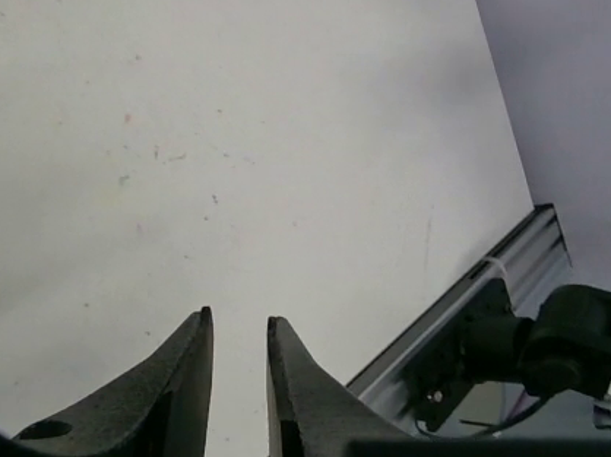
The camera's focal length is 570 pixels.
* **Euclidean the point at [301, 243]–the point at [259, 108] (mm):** 106
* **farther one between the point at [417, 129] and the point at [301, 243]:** point at [417, 129]
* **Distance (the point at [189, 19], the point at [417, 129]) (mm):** 265
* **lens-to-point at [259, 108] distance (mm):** 430
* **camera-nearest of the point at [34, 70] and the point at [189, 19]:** point at [34, 70]
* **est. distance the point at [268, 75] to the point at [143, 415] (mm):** 389
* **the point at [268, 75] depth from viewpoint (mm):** 440
